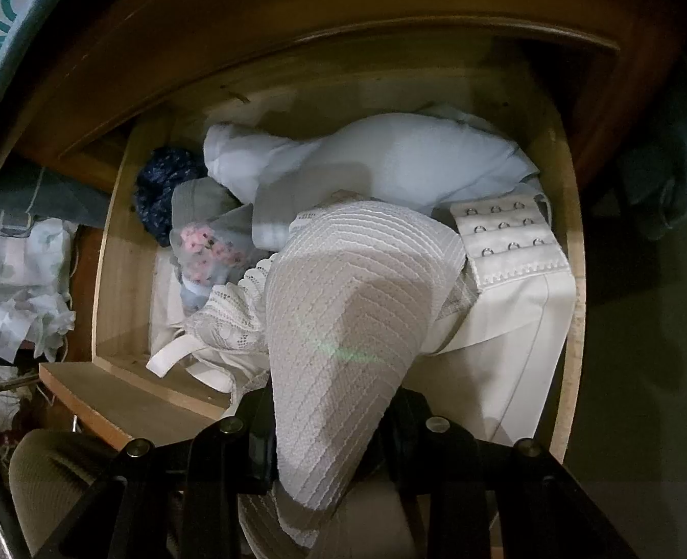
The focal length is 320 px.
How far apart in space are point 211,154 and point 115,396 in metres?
0.20

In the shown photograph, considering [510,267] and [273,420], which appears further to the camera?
[510,267]

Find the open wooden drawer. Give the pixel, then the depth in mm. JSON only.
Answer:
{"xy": [122, 265], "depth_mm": 252}

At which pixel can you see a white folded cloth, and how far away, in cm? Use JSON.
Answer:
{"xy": [385, 157], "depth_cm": 16.2}

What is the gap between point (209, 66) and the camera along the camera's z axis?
11.2 centimetres

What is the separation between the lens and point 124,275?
0.836ft

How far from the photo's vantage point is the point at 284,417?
0.262 ft

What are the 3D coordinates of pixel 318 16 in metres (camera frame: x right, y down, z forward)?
(-0.008, -0.097, 0.087)

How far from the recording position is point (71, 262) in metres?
0.79

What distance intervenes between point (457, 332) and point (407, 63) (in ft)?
0.78

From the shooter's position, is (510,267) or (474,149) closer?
(510,267)

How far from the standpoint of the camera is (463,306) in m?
0.12

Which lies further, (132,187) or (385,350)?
(132,187)

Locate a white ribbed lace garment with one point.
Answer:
[349,306]

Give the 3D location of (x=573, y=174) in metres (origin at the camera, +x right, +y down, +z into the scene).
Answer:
(0.119, -0.054, 0.125)

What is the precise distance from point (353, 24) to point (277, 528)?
17.4 cm

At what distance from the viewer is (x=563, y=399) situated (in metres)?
0.11

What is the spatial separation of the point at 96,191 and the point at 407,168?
331 mm

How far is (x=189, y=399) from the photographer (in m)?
0.18

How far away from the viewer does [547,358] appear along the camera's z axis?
109 mm

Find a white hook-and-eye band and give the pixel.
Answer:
[508, 240]
